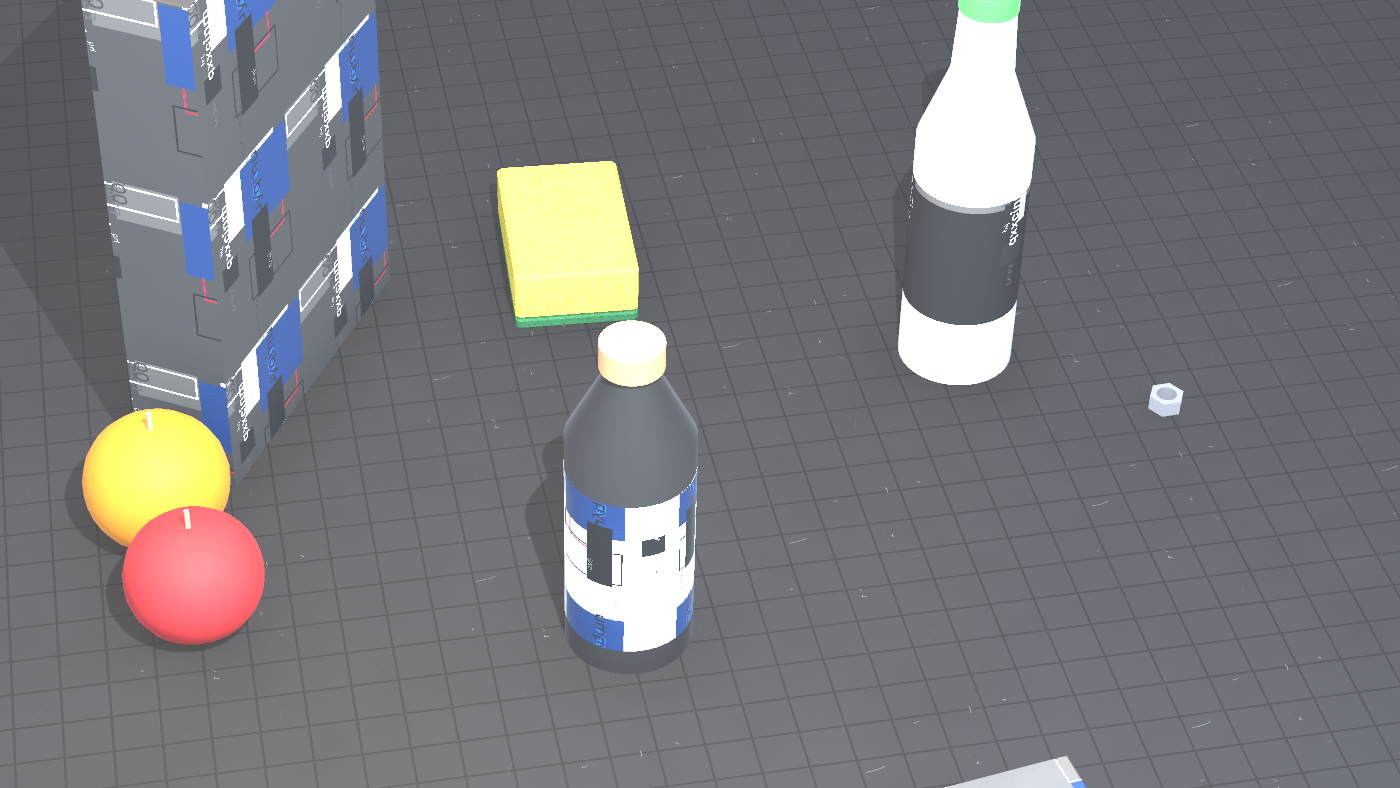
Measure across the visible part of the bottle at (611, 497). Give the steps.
Actual size ≈ 5.9 cm
Endpoints: (564, 497), (696, 497)
Size in pixels = 696 - 564 = 132 px
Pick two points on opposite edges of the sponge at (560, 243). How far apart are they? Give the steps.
Actual size ≈ 6.8 cm
Endpoints: (503, 248), (631, 239)
Size in pixels = √((631 - 503)² + (248 - 239)²) = 128 px
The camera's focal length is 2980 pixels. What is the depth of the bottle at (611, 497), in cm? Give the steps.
Depth = focal length · actual size / size in pixels = 2980 · 5.9 / 132 = 133.2 cm
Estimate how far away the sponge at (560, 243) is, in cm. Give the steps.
Depth = focal length · actual size / size in pixels = 2980 · 6.8 / 128 = 158.3 cm
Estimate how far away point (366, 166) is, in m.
1.55
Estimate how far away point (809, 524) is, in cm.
147.6
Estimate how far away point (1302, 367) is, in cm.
158.0
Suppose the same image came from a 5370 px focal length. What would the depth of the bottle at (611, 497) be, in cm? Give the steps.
Depth = focal length · actual size / size in pixels = 5370 · 5.9 / 132 = 240.0 cm
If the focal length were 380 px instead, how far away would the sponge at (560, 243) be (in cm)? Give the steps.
Depth = focal length · actual size / size in pixels = 380 · 6.8 / 128 = 20.2 cm
